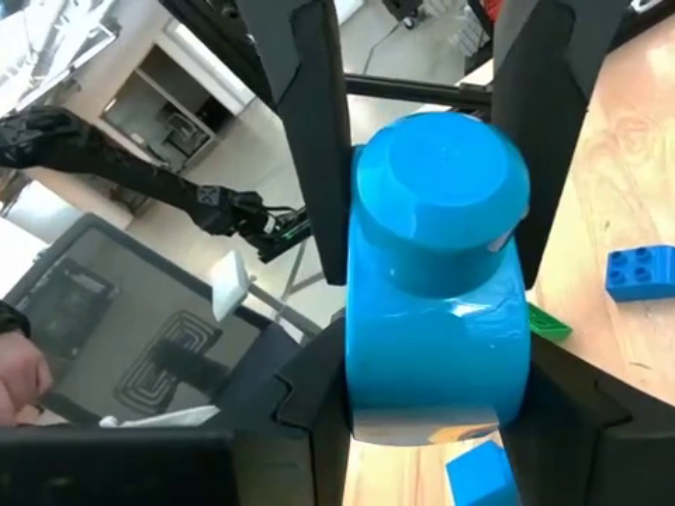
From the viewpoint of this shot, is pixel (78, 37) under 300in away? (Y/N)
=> Y
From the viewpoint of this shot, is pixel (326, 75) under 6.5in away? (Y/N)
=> Y
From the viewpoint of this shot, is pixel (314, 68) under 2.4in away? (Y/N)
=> N
